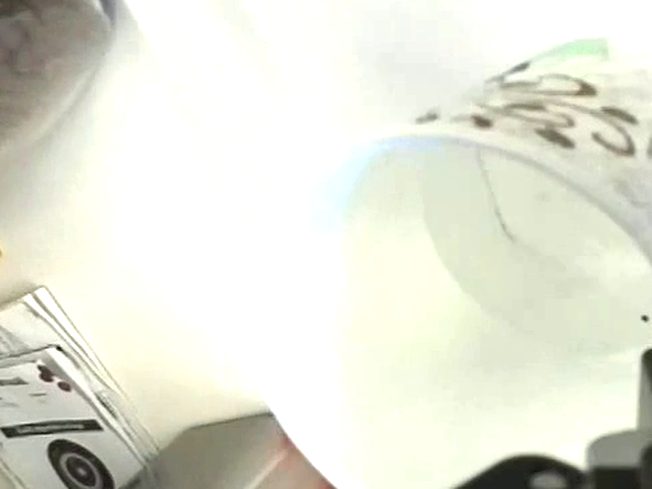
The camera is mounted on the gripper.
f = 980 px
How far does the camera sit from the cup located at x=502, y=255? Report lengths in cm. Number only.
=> 23.3
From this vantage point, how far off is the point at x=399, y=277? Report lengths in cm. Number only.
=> 21.2
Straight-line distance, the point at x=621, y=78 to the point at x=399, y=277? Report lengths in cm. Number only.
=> 6.4
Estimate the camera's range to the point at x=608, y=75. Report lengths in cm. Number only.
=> 20.5
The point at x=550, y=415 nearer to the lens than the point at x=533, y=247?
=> yep
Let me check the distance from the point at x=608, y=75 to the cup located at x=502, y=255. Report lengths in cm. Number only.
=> 5.1
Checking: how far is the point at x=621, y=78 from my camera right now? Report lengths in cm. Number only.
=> 20.5
